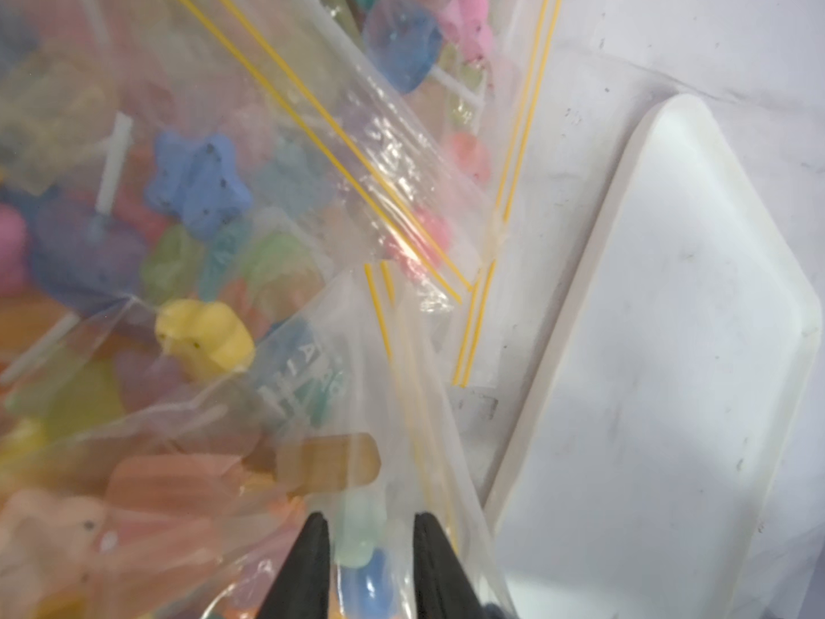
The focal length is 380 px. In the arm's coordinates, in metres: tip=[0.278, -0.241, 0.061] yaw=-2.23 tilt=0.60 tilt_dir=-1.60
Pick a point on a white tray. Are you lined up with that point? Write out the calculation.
White tray: pixel (635, 475)
Where the gripper would land if lowered straight down: (335, 479)
Error right in the image: about 0.185 m
Error up in the image: about -0.051 m
Image right, in the arm's axes = (cos(yaw), sin(yaw)) = (cos(-2.23), sin(-2.23)) = (-0.612, -0.790)
Image up, in the arm's axes = (-sin(yaw), cos(yaw)) = (0.790, -0.612)
Move = error right * image right + error up * image up = 0.185 * (-0.612, -0.790) + (-0.051) * (0.790, -0.612) = (-0.154, -0.115) m
New position = tip + move = (0.278, -0.241) + (-0.154, -0.115) = (0.124, -0.356) m
Length of the move = sqrt((-0.154)^2 + (-0.115)^2) = 0.192 m
Lined up (within 0.02 m)? 0.192 >= 0.02, so no
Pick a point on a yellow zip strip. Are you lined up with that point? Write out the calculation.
Yellow zip strip: pixel (323, 149)
Where the gripper would land if lowered straight down: (335, 479)
Error right in the image: about -0.003 m
Error up in the image: about 0.091 m
Image right, in the arm's axes = (cos(yaw), sin(yaw)) = (cos(-2.23), sin(-2.23)) = (-0.612, -0.790)
Image up, in the arm's axes = (-sin(yaw), cos(yaw)) = (0.790, -0.612)
Move = error right * image right + error up * image up = -0.003 * (-0.612, -0.790) + 0.091 * (0.790, -0.612) = (0.074, -0.053) m
New position = tip + move = (0.278, -0.241) + (0.074, -0.053) = (0.352, -0.294) m
Length of the move = sqrt(0.074^2 + (-0.053)^2) = 0.091 m
Lined up (within 0.02 m)? 0.091 >= 0.02, so no
